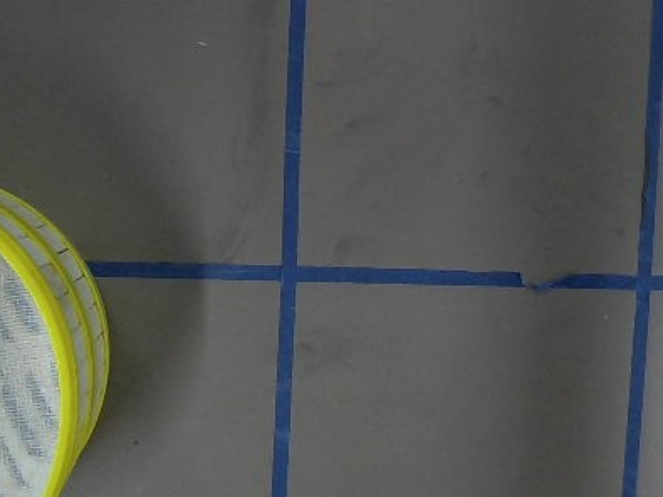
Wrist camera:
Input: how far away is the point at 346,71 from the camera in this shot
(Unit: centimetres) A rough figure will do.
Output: approximately 49 centimetres
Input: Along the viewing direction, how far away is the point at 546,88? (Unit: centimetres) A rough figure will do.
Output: approximately 51 centimetres
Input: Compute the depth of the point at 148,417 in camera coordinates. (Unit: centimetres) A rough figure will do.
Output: approximately 48 centimetres
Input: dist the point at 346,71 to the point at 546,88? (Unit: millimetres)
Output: approximately 131 millimetres
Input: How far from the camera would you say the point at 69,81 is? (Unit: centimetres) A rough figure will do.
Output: approximately 46 centimetres
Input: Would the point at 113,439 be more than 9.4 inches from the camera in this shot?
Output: yep
